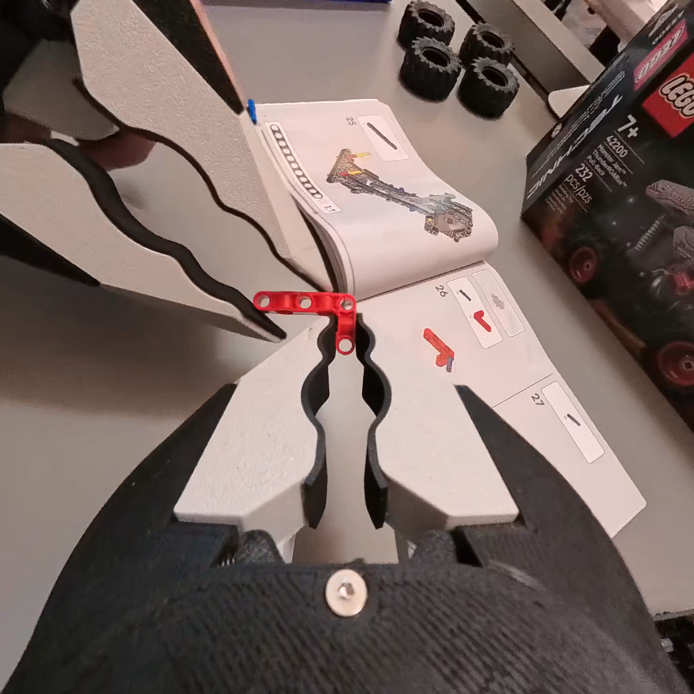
camera to the point at column 48, row 178 distance pls
(Unit: m) Number only.
0.099
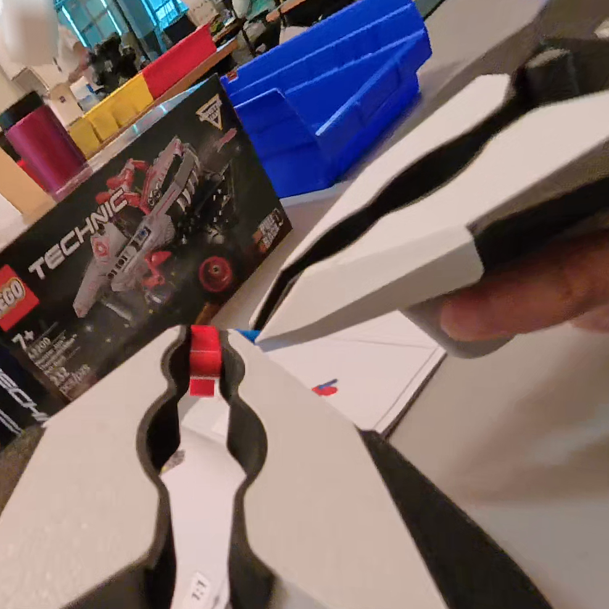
camera to the point at column 18, row 126 distance pls
(Unit: m) Number only.
0.526
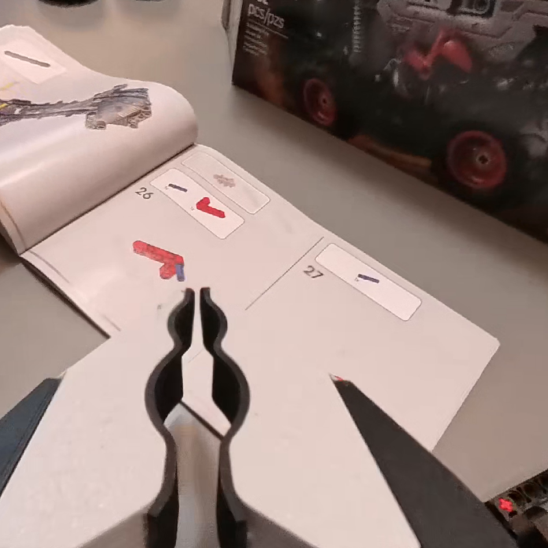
camera to the point at column 29, row 332 distance pls
(Unit: m) Number only.
0.188
